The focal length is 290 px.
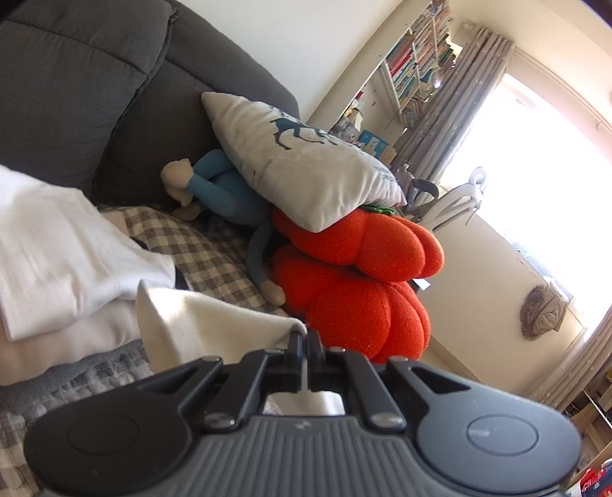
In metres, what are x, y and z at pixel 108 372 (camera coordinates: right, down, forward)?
(-0.185, 0.099, 0.215)

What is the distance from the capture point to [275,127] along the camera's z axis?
0.491m

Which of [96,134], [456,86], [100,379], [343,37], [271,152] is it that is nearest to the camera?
[100,379]

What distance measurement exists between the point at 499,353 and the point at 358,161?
2.235m

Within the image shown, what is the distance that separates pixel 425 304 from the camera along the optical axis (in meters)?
2.153

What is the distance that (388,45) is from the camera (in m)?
1.041

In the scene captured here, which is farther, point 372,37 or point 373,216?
point 372,37

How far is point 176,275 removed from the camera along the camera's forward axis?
0.866ft

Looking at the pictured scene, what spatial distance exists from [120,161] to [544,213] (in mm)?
2651

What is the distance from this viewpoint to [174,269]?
0.257m

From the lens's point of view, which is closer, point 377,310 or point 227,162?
point 377,310

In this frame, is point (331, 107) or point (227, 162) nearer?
point (227, 162)

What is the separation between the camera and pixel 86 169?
1.098 ft

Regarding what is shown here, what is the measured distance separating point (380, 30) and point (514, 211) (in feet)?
5.603

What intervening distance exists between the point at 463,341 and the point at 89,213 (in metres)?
2.446

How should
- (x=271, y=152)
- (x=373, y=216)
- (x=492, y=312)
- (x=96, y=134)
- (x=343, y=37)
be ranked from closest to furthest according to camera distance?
1. (x=96, y=134)
2. (x=271, y=152)
3. (x=373, y=216)
4. (x=343, y=37)
5. (x=492, y=312)

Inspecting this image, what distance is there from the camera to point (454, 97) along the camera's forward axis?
164.1cm

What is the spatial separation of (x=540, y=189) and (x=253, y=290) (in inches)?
97.52

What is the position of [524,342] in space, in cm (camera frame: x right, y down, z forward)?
(183.8, 60.6, 176.7)

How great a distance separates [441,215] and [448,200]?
0.289ft

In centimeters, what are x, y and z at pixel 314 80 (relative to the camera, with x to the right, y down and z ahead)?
(5.5, -82.3, 104.6)

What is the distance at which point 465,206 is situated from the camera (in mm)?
1199

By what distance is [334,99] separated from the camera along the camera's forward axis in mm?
1179
